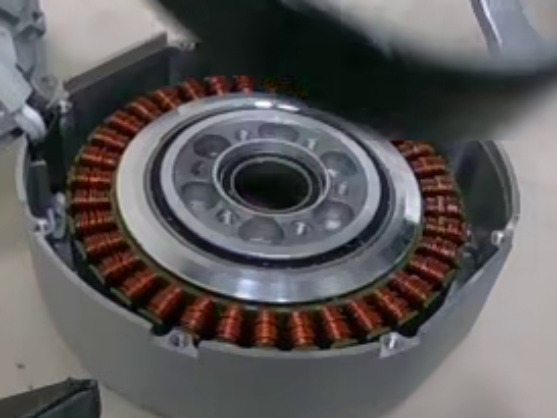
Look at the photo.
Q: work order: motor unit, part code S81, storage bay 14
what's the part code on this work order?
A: the part code is S81.
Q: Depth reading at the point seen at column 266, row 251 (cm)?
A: roughly 13.9 cm
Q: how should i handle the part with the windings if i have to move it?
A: lift it by the grey outer casing and keep tools and fingers off the windings so the wire doesn't get nicked.
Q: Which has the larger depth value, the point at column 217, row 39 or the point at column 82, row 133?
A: the point at column 82, row 133
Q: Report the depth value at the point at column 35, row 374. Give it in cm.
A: roughly 14.2 cm
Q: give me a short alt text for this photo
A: open motor with copper coils
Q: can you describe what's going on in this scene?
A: a round grey casing sits open on a pale surface, with a ring of copper-coloured coils around a shiny metal hub inside it. a dark blurry shape covers part of the top of the view, and another grey metal part is partly visible at the upper left.
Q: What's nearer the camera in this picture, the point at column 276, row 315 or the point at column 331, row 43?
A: the point at column 331, row 43
